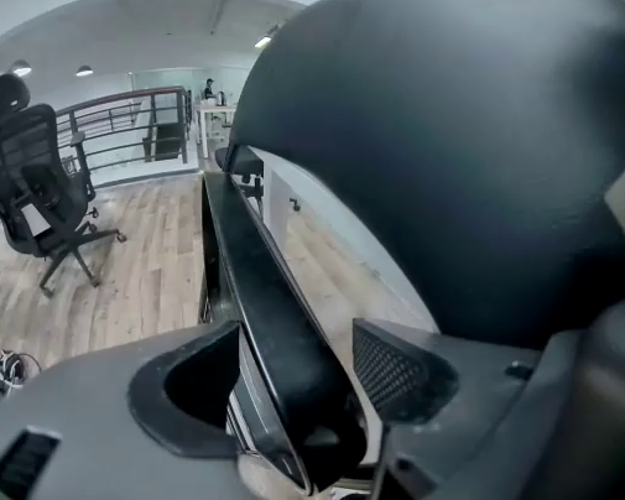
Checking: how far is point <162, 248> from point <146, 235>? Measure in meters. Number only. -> 0.218
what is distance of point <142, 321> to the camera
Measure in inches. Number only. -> 25.9
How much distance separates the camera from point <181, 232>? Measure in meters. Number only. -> 1.124
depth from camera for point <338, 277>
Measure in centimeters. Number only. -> 111.5
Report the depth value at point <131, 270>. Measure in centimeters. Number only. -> 81.4
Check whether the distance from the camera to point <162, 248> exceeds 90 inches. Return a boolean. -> false
